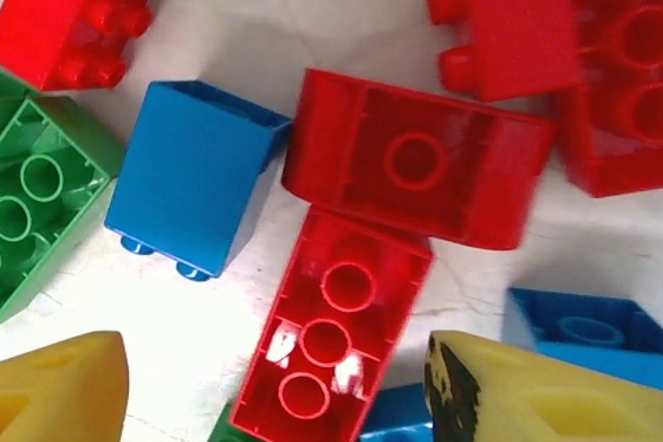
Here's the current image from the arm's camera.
Q: Suppose the camera were aimed squarely at the blue lego @ (194, 183). Which way, left or right, should it pan to center the red lego @ (74, 7)?
A: Left.
Q: Reading the picture like a line of English text, which of the red lego @ (74, 7) or the blue lego @ (194, 183) would you reach first?
A: The red lego.
